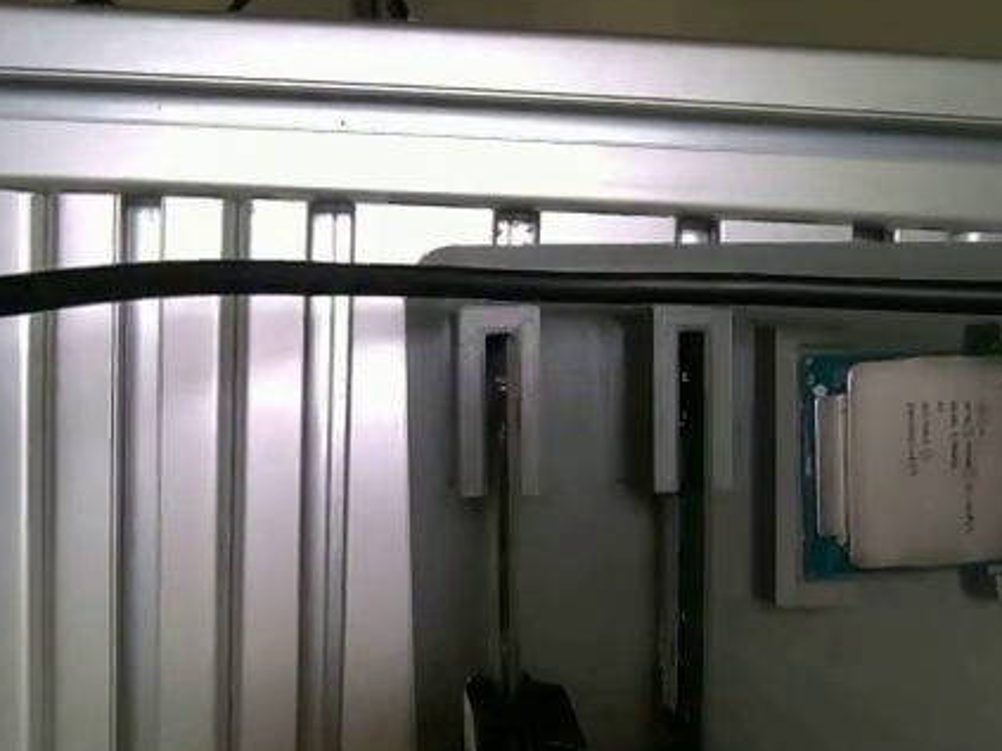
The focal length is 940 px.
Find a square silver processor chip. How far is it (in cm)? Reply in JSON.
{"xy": [922, 467], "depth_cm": 18.3}
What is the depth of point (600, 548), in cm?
19.5
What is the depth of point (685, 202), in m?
0.200
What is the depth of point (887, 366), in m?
0.183
